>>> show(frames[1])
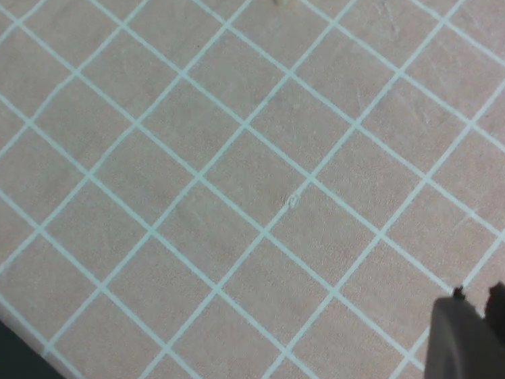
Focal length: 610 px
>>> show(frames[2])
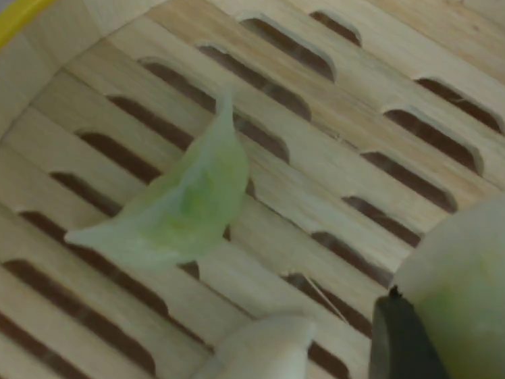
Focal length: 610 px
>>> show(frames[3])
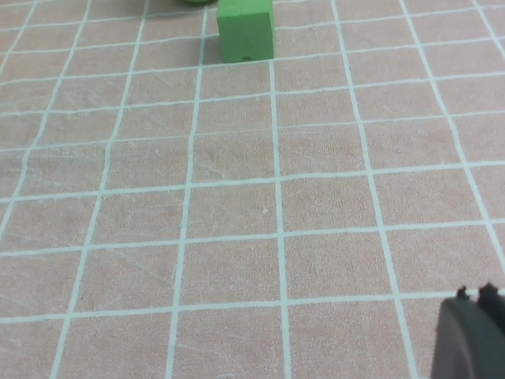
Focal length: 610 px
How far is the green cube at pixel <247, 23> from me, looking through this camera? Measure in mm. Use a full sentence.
In camera coordinates, the green cube at pixel <247, 23> has a depth of 391 millimeters.
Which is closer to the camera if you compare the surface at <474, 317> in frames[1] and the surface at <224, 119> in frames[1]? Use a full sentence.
Measured from the camera, the closer of the surface at <474, 317> in frames[1] and the surface at <224, 119> in frames[1] is the surface at <474, 317> in frames[1].
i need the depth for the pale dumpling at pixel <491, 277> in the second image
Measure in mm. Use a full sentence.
Looking through the camera, the pale dumpling at pixel <491, 277> in the second image is about 103 millimeters away.
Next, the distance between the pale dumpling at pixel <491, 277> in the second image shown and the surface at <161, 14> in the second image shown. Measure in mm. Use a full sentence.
The direct distance between the pale dumpling at pixel <491, 277> in the second image shown and the surface at <161, 14> in the second image shown works out to 126 millimeters.
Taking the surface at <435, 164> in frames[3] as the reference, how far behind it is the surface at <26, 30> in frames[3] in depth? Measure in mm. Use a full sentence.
The offset in depth of the surface at <26, 30> in frames[3] relative to the surface at <435, 164> in frames[3] is 155 millimeters.
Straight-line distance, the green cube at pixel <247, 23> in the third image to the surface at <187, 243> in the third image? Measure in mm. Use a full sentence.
Taking depth into account, the green cube at pixel <247, 23> in the third image and the surface at <187, 243> in the third image are 165 millimeters apart.
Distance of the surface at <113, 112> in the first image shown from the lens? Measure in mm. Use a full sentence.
The camera depth at the surface at <113, 112> in the first image shown is 356 millimeters.
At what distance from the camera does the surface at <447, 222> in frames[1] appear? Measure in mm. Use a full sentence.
The photo places the surface at <447, 222> in frames[1] at a depth of 334 millimeters.
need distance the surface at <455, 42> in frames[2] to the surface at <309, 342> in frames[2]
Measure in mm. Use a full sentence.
From the surface at <455, 42> in frames[2] to the surface at <309, 342> in frames[2] it is 96 millimeters.
